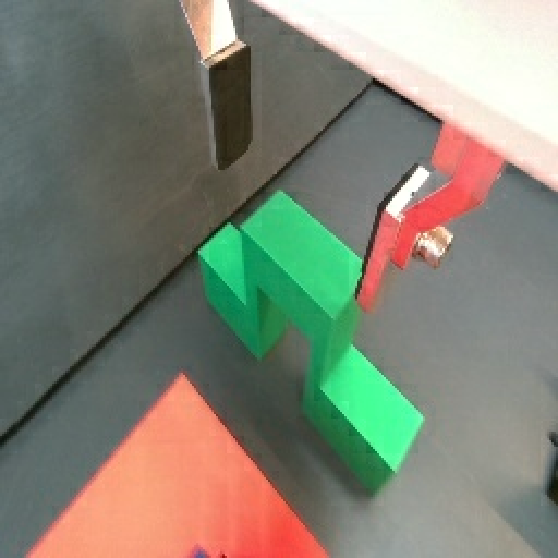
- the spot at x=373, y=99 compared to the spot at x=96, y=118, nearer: The spot at x=96, y=118
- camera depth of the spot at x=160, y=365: 0.25 m
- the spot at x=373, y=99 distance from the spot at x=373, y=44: 0.38 m
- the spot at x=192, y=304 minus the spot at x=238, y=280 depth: 0.04 m
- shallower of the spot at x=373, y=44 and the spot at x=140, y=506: The spot at x=373, y=44
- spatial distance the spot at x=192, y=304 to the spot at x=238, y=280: 0.06 m
